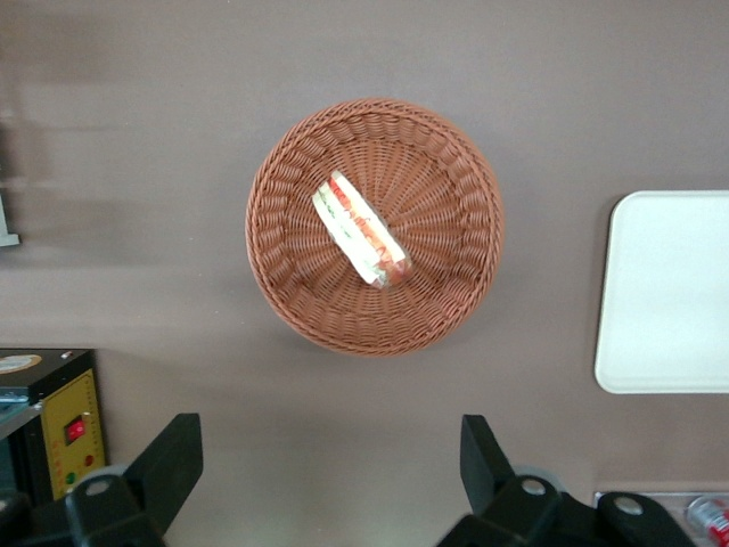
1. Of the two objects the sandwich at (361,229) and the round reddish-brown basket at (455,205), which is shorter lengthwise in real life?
the sandwich
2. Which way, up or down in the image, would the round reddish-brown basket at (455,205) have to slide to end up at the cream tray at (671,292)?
down
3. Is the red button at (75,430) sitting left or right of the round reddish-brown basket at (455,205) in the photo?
left
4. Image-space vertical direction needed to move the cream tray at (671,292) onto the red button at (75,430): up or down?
down
